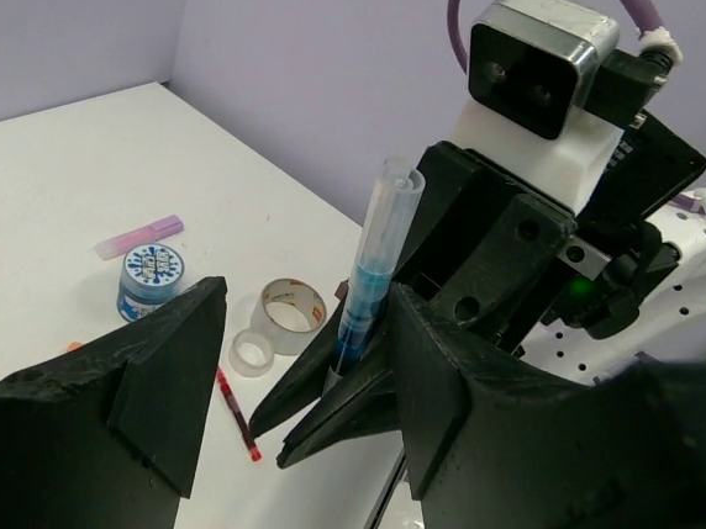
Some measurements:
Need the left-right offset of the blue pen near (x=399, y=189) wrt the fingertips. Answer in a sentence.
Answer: The lateral offset of the blue pen from the gripper fingertips is 2.4 centimetres to the right.
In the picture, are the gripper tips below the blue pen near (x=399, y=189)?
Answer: Yes.
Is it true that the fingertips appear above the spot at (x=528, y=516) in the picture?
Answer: Yes.
